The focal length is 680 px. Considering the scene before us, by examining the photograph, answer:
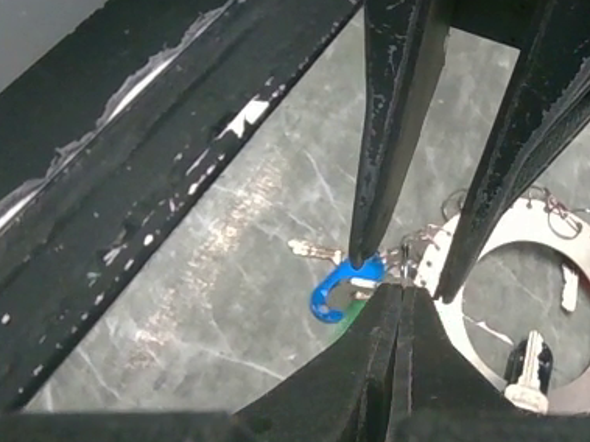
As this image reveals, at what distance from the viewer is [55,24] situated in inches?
16.78

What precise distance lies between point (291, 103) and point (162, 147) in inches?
3.18

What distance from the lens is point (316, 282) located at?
0.372 metres

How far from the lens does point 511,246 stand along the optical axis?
1.282 ft

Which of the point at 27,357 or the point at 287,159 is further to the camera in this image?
the point at 287,159

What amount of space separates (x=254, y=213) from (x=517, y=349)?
16.5cm

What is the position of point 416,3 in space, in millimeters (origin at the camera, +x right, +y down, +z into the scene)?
(25, -46, 139)

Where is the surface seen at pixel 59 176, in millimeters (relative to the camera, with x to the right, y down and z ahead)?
(-120, -23, 384)

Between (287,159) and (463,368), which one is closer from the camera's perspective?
(463,368)

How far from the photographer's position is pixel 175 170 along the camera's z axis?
394 mm

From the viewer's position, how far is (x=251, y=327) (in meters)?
0.359

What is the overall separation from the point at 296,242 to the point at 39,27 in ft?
0.644

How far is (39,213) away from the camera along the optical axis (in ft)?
1.229

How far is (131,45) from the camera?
1.390ft

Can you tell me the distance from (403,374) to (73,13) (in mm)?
394

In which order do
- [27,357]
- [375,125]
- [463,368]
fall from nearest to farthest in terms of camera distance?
1. [463,368]
2. [375,125]
3. [27,357]

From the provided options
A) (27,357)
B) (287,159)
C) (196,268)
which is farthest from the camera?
(287,159)

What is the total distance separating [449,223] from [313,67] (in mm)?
134

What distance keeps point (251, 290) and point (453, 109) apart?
0.178 metres

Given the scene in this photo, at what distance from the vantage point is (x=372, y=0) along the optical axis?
142mm

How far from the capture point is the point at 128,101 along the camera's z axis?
40.6cm

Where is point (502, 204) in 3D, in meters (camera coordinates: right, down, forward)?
(0.047, -0.004, 0.147)

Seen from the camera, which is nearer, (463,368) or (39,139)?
(463,368)
